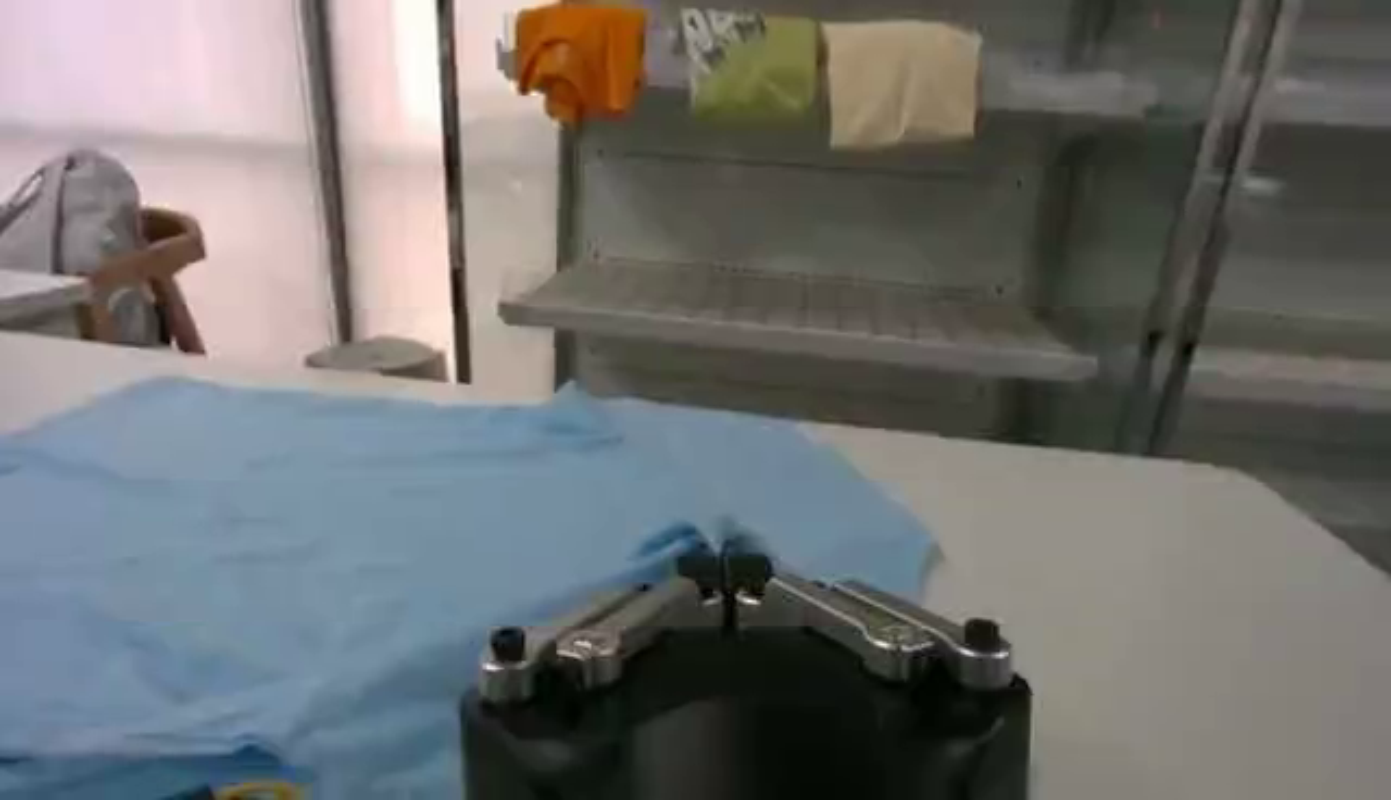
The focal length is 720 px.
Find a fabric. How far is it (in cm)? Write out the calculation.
Location: (900, 66)
Edge pixels: (829, 84), (976, 84)
Apparent span = 976 - 829 = 147 px
True span: about 19.1 cm
Depth = focal length * true span / apparent span = 720 * 19.1 / 147 = 93.6 cm
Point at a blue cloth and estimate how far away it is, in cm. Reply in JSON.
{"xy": [272, 551], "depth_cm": 35.8}
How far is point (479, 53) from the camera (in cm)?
145.9
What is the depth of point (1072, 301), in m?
1.306
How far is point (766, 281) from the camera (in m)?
1.346
